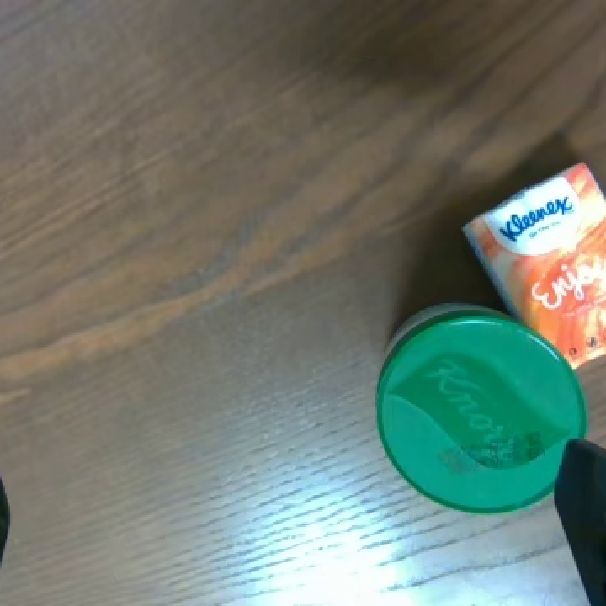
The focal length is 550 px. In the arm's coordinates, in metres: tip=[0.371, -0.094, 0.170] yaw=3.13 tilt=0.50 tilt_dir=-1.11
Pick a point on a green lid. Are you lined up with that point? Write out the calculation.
Green lid: pixel (480, 394)
Spot straight below the gripper: (357, 377)
Offset right in the picture ≈ 0.046 m
Offset up in the picture ≈ 0.008 m (measured in the arm's xy plane; from this camera angle, the point appears below the landing spot)
Picture right, in the arm's axes = (cos(yaw), sin(yaw)) = (cos(3.13), sin(3.13)) = (-1.000, 0.012)
Picture up, in the arm's axes = (-sin(yaw), cos(yaw)) = (-0.012, -1.000)
Move = offset right × picture right + offset up × picture up = 0.046 × (-1.000, 0.012) + 0.008 × (-0.012, -1.000) = (-0.046, -0.007) m
Goal = tip + move = (0.371, -0.094) + (-0.046, -0.007) = (0.325, -0.101) m
Length of the move = √((-0.046)² + (-0.007)²) = 0.047 m
Lined up (within 0.02 m)? 0.047 ≥ 0.02, so no
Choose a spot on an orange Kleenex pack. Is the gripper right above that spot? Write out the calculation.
Orange Kleenex pack: pixel (551, 243)
Spot straight below the gripper: (357, 377)
Offset right in the picture ≈ 0.079 m
Offset up in the picture ≈ 0.061 m
Picture right, in the arm's axes = (cos(yaw), sin(yaw)) = (cos(3.13), sin(3.13)) = (-1.000, 0.012)
Picture up, in the arm's axes = (-sin(yaw), cos(yaw)) = (-0.012, -1.000)
Move = offset right × picture right + offset up × picture up = 0.079 × (-1.000, 0.012) + 0.061 × (-0.012, -1.000) = (-0.080, -0.060) m
Goal = tip + move = (0.371, -0.094) + (-0.080, -0.060) = (0.291, -0.154) m
Length of the move = √((-0.080)² + (-0.060)²) = 0.100 m
Lined up (within 0.02 m)? 0.100 ≥ 0.02, so no
